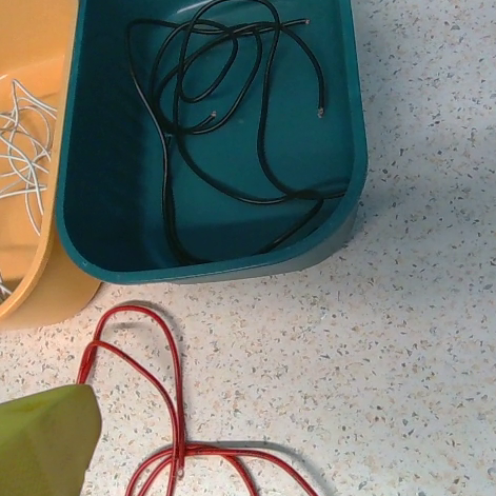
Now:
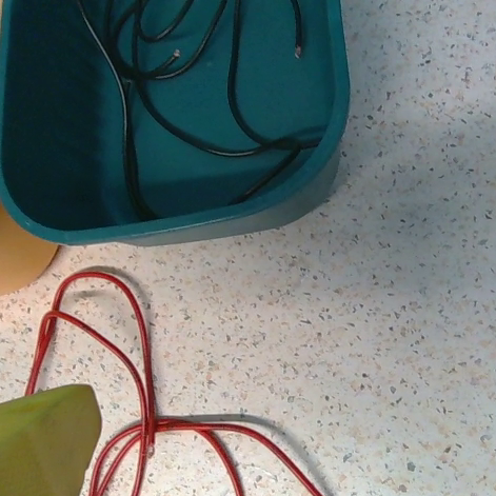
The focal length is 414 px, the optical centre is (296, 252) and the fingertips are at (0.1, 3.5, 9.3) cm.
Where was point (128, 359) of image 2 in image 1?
[162, 386]
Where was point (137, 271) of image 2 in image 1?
[172, 305]
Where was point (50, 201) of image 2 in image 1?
[100, 243]
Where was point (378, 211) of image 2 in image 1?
[392, 256]
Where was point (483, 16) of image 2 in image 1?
[487, 83]
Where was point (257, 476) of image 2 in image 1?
out of view
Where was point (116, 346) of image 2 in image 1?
[151, 374]
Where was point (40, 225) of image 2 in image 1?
[93, 265]
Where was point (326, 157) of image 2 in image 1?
[348, 211]
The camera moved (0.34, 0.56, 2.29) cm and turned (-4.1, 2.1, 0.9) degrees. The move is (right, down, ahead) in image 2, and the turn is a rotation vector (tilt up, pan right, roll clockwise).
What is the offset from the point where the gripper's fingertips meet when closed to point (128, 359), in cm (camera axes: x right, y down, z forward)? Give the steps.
In image 1: (162, 386)
Lens distortion: small
Without the rotation = (162, 386) rotated by (4.1, -2.1, -0.9) degrees = (150, 358)
Parallax in x = 150 - 128 = 22 px
Pixels from centre = 150 - 296 = -146 px
Depth = (focal length · move right - pixels from centre · move ahead) / parallax = (414 · 0.34 - (-146) · 2.29) / 22 = (140.76 - (-334.34)) / 22 = 475.1 / 22 = 21.6 cm
Right of the camera = (x - centre x) · depth / focal length = (128 - 296) · 21.6 / 414 = -8.8 cm
Down from the camera = (y - centre y) · depth / focal length = (359 - 252) · 21.6 / 414 = 5.6 cm
From the fingertips = (right, down, depth) - fingertips = (-8.8, 5.6, 21.6) - (0.1, 3.5, 9.3) = (-8.9, 2.1, 12.3) cm
Is that point where the fingertips would close? no
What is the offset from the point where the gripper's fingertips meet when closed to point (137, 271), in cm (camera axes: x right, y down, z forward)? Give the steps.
In image 1: (172, 305)
Lens distortion: small
Without the rotation = (172, 305) rotated by (4.1, -2.1, -0.9) degrees = (157, 278)
Parallax in x = 157 - 137 = 20 px
Pixels from centre = 157 - 296 = -139 px
Depth = (focal length · move right - pixels from centre · move ahead) / parallax = (414 · 0.34 - (-139) · 2.29) / 20 = (140.76 - (-318.31)) / 20 = 459.07 / 20 = 23.0 cm
Right of the camera = (x - centre x) · depth / focal length = (137 - 296) · 23.0 / 414 = -8.8 cm
Down from the camera = (y - centre y) · depth / focal length = (271 - 252) · 23.0 / 414 = 1.1 cm
From the fingertips = (right, down, depth) - fingertips = (-8.8, 1.1, 23.0) - (0.1, 3.5, 9.3) = (-8.9, -2.4, 13.7) cm
Is that point where the fingertips would close? no
